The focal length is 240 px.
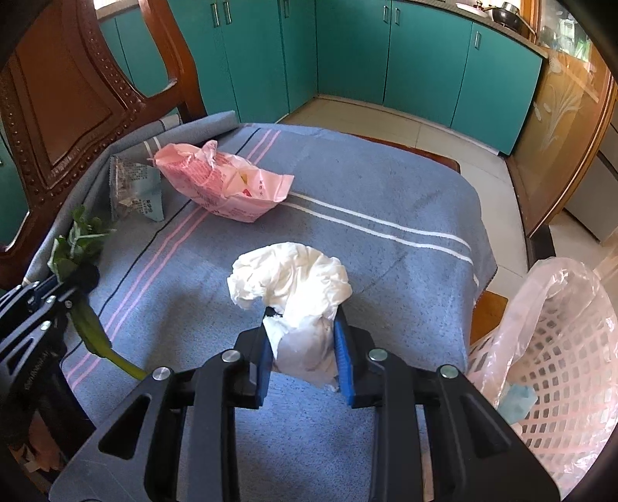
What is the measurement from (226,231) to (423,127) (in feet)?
4.50

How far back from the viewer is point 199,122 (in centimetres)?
25.9

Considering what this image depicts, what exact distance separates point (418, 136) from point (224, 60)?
1.00 metres

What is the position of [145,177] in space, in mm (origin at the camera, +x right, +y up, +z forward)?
(-163, 74, 193)

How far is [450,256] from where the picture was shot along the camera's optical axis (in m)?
0.15

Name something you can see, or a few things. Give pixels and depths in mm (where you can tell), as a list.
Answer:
- crumpled white tissue [294,278]: 109 mm
- pink wrapper [224,182]: 157 mm
- clear plastic bag [552,340]
- clear printed wrapper [133,187]

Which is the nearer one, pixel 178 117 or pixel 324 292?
pixel 324 292

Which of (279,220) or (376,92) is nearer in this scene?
(279,220)

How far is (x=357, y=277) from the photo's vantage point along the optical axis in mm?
159

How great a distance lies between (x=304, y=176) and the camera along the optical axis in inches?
8.66

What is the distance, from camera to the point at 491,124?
88.2 centimetres

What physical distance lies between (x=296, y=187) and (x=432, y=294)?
0.482 ft

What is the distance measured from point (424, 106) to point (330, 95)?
1.945 feet

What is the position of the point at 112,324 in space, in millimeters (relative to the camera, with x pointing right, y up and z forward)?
(-166, -64, 147)

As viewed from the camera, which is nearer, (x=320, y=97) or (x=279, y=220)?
(x=279, y=220)

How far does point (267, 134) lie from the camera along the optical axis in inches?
10.45

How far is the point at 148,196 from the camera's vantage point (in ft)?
0.67

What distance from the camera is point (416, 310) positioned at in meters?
0.14
